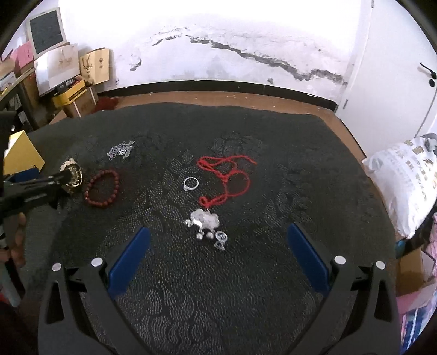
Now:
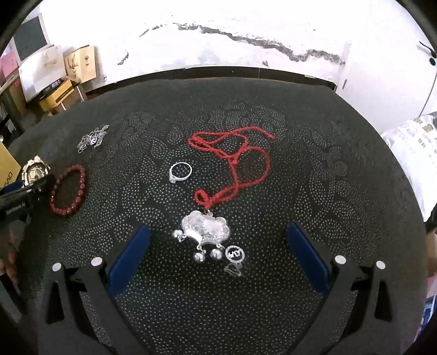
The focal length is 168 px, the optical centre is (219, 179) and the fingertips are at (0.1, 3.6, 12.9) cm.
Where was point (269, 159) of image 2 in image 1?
[249, 180]
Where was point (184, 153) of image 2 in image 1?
[193, 171]
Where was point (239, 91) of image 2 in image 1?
[237, 122]
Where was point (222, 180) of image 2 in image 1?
[217, 191]
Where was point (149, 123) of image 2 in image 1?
[167, 144]
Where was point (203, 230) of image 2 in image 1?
[203, 220]
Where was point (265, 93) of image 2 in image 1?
[257, 124]
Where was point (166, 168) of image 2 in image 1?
[181, 180]
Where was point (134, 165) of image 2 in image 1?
[158, 175]
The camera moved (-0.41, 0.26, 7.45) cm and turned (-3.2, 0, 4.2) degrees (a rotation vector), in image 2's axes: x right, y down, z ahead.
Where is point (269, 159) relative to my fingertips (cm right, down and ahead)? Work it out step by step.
In image 1: (249, 180)
Lens distortion: small
Without the rotation = (249, 180) rotated by (3.2, 0, -4.2) degrees = (249, 168)
Parallax in x = 249 - 269 = -20 px
Pixels from centre = 249 - 219 = 30 px
Depth = (focal length * move right - pixels from centre * move ahead) / parallax = (168 * (-0.41) - 30 * 7.45) / (-20) = (-68.88 - 223.5) / (-20) = -292.38 / (-20) = 14.6 cm
Right of the camera = (x - centre x) * depth / focal length = (269 - 219) * 14.6 / 168 = 4.3 cm
Down from the camera = (y - centre y) * depth / focal length = (159 - 179) * 14.6 / 168 = -1.7 cm
From the fingertips = (right, down, depth) - fingertips = (4.3, -1.7, 14.6) - (0.1, 3.6, 12.9) = (4.2, -5.3, 1.7) cm
Would closing now pinch that exact spot? no
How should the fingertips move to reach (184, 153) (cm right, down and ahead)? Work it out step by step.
In image 1: (193, 171)
Lens distortion: small
Without the rotation = (193, 171) rotated by (3.2, 0, -4.2) degrees = (192, 164)
Parallax in y = 164 - 153 = 11 px
Pixels from centre = 164 - 179 = -15 px
Depth = (focal length * move down - pixels from centre * move ahead) / parallax = (168 * 0.26 - (-15) * 7.45) / 11 = (43.68 - (-111.75)) / 11 = 155.43 / 11 = 14.1 cm
Right of the camera = (x - centre x) * depth / focal length = (184 - 219) * 14.1 / 168 = -2.9 cm
Down from the camera = (y - centre y) * depth / focal length = (153 - 179) * 14.1 / 168 = -2.2 cm
From the fingertips = (right, down, depth) - fingertips = (-2.9, -2.2, 14.1) - (0.1, 3.6, 12.9) = (-3.0, -5.8, 1.2) cm
Would closing now pinch that exact spot? no
